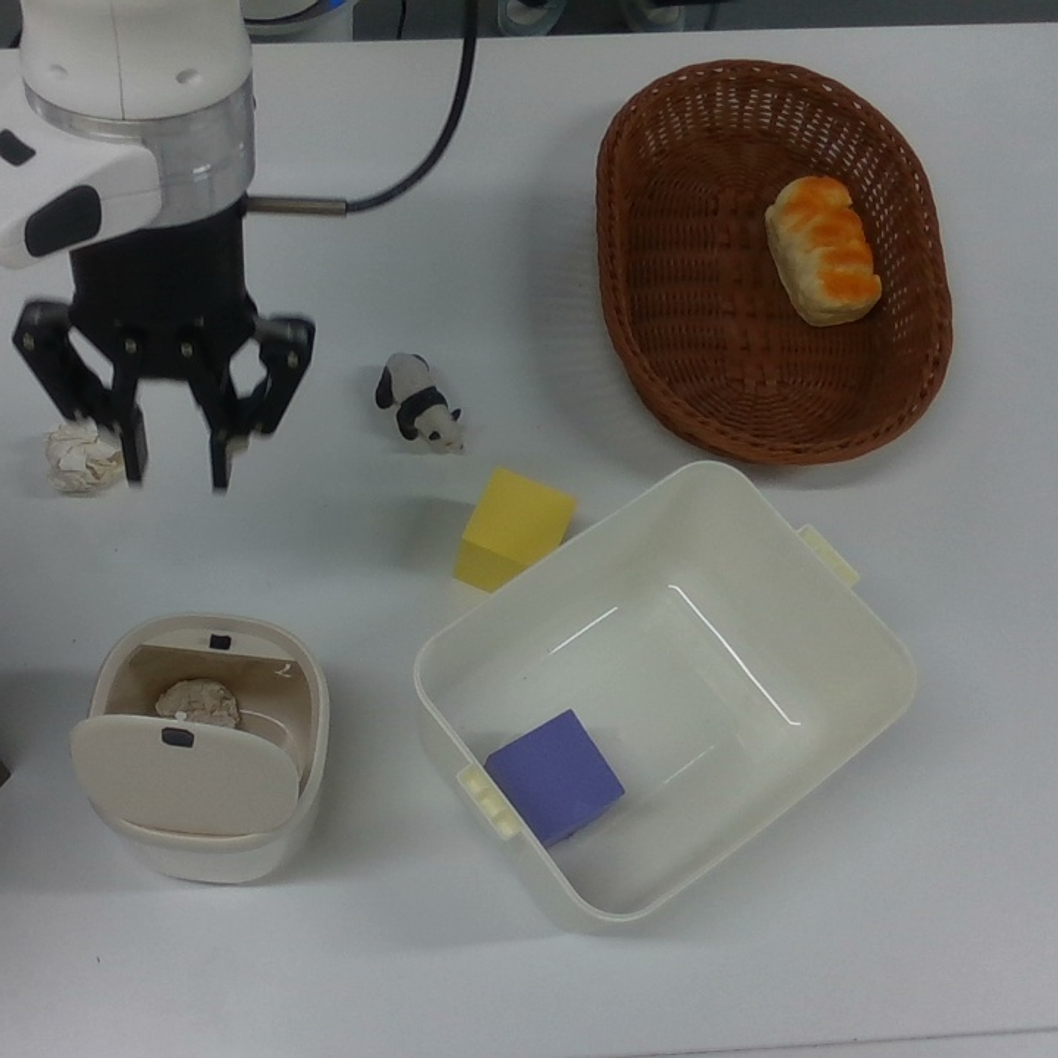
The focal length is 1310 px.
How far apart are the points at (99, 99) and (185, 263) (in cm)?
8.3
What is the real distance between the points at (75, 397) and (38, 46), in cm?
18.9
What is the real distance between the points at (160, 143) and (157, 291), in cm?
7.4
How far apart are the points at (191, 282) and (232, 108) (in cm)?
7.8
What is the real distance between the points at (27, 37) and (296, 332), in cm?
17.6
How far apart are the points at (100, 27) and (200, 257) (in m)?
0.110
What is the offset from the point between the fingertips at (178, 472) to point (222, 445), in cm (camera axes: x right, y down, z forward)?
2.6, -1.2, -2.9
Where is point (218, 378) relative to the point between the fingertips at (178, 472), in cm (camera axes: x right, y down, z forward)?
2.6, -4.3, -5.2
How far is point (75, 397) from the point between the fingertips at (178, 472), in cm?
7.4
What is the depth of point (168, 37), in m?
0.460
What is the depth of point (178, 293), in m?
0.546
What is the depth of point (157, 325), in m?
0.556
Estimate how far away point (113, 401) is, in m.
0.625
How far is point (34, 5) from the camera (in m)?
0.458
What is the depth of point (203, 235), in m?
0.532
